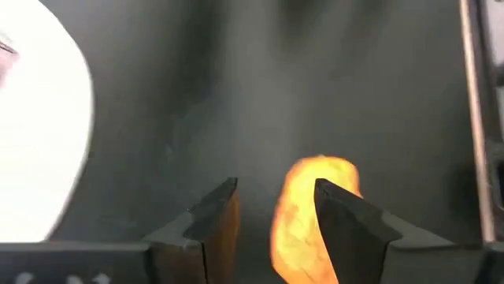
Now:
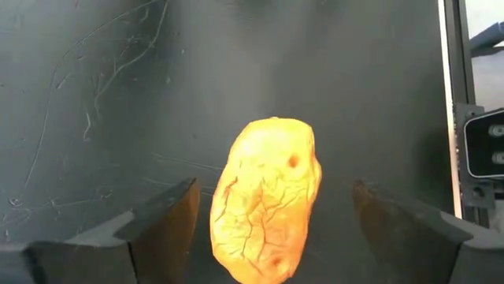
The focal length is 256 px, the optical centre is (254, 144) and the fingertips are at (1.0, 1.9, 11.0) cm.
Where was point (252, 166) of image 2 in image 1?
[306, 200]
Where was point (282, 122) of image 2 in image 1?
[329, 160]
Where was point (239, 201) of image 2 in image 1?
[298, 225]
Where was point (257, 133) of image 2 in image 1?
[309, 171]
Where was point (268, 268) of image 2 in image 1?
[321, 280]
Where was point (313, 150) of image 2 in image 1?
[358, 187]
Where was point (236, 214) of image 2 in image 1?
[295, 234]
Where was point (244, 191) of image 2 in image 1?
[301, 217]
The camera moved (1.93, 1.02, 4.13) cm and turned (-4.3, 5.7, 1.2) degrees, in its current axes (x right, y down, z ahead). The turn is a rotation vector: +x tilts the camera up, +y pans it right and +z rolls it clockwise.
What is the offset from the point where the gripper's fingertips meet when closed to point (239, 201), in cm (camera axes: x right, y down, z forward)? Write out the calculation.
Match in image 1: (298, 225)
Lens distortion: small
Without the rotation = (298, 225) rotated by (4.3, -5.7, -1.2) degrees = (273, 203)
Shift in x = 273 - 239 = 34 px
Pixels from centre = 273 - 254 = 19 px
Depth = (focal length * move right - pixels from centre * move ahead) / shift = (256 * 1.93 - 19 * 4.13) / 34 = (494.08 - 78.47) / 34 = 415.61 / 34 = 12.2 cm
Right of the camera = (x - centre x) * depth / focal length = (239 - 254) * 12.2 / 256 = -0.7 cm
Down from the camera = (y - centre y) * depth / focal length = (201 - 144) * 12.2 / 256 = 2.7 cm
From the fingertips = (right, down, depth) - fingertips = (-0.7, 2.7, 12.2) - (1.0, 1.9, 11.0) = (-1.7, 0.8, 1.2) cm
Is that point where the fingertips would close? maybe
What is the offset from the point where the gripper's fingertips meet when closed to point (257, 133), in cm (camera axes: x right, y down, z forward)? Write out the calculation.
Match in image 1: (309, 171)
Lens distortion: small
Without the rotation = (309, 171) rotated by (4.3, -5.7, -1.2) degrees = (283, 151)
Shift in x = 283 - 257 = 26 px
Pixels from centre = 283 - 254 = 29 px
Depth = (focal length * move right - pixels from centre * move ahead) / shift = (256 * 1.93 - 29 * 4.13) / 26 = (494.08 - 119.77) / 26 = 374.31 / 26 = 14.4 cm
Right of the camera = (x - centre x) * depth / focal length = (257 - 254) * 14.4 / 256 = 0.2 cm
Down from the camera = (y - centre y) * depth / focal length = (133 - 144) * 14.4 / 256 = -0.6 cm
From the fingertips = (right, down, depth) - fingertips = (0.2, -0.6, 14.4) - (1.0, 1.9, 11.0) = (-0.8, -2.5, 3.4) cm
Is that point where the fingertips would close? no
